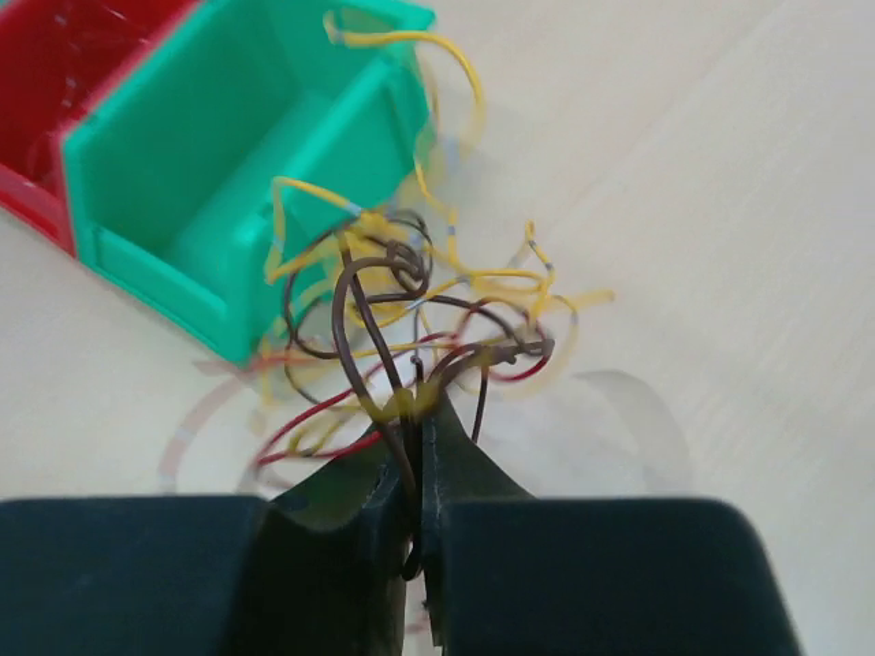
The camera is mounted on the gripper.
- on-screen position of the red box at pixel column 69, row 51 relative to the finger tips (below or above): above
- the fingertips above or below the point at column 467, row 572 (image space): above
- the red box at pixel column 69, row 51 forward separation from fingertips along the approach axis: 26.7cm
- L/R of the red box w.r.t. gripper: left
